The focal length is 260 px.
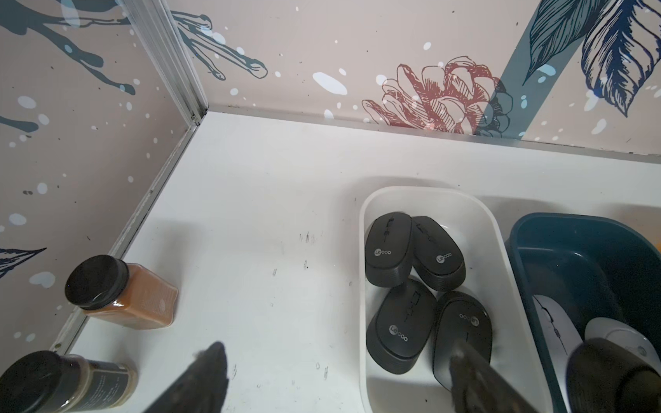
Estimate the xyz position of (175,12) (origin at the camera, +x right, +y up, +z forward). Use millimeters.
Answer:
(-243, 285, 414)

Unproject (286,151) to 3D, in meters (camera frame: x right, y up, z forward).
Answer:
(-0.075, 0.089, 0.452)

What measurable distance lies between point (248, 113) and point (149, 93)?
0.519 feet

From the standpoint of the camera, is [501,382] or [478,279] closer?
[501,382]

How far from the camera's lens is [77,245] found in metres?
0.361

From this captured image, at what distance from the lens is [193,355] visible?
0.971 feet

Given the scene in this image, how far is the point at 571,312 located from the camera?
12.23 inches

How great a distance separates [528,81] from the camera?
413mm

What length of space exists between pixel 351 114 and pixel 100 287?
1.429 ft

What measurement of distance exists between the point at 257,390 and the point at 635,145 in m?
0.717

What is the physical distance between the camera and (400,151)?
44.9 cm

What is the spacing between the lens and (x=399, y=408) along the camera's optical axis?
0.874 ft

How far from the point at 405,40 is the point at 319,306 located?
383 mm

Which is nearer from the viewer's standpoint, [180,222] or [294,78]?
[180,222]

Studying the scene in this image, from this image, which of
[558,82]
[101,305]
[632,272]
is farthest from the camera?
[558,82]

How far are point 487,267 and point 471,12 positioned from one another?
0.325 m

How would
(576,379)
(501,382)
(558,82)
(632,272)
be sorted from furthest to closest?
(558,82)
(632,272)
(576,379)
(501,382)

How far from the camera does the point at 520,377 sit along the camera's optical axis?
0.244 meters

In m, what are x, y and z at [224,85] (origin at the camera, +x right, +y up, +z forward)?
(-0.203, 0.217, 0.504)

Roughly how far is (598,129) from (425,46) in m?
0.351

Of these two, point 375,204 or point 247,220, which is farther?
point 247,220

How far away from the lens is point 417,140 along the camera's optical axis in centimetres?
46.4

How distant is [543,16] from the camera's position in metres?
0.348
